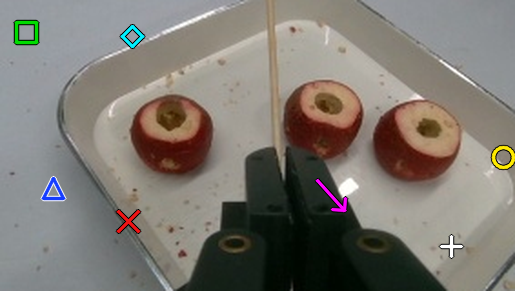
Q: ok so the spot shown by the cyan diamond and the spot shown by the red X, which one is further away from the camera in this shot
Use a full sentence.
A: Of the two, the spot shown by the cyan diamond and the spot shown by the red X, the farther is the spot shown by the cyan diamond.
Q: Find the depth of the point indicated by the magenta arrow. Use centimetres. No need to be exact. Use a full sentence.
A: From the lens, the point indicated by the magenta arrow is about 8 cm away.
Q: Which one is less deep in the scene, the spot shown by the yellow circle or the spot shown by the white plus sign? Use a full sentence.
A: For the spot shown by the yellow circle versus the spot shown by the white plus sign, closer to the camera is the spot shown by the white plus sign.
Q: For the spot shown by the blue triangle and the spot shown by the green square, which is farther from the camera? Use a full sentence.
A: As for the spot shown by the blue triangle and the spot shown by the green square, the farther away is the spot shown by the green square.
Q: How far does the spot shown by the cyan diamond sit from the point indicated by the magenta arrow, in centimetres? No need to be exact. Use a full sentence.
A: Measured in 3D, the distance from the point indicated by the magenta arrow to the spot shown by the cyan diamond is 15 cm.
